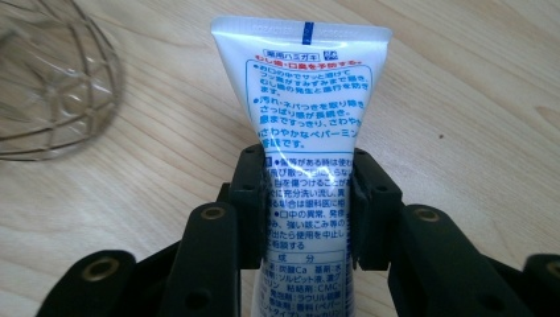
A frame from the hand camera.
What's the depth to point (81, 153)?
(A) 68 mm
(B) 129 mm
B
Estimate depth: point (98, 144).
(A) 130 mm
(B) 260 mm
A
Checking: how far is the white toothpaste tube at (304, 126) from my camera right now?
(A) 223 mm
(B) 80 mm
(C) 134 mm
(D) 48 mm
B
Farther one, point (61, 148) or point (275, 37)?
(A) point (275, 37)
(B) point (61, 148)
B
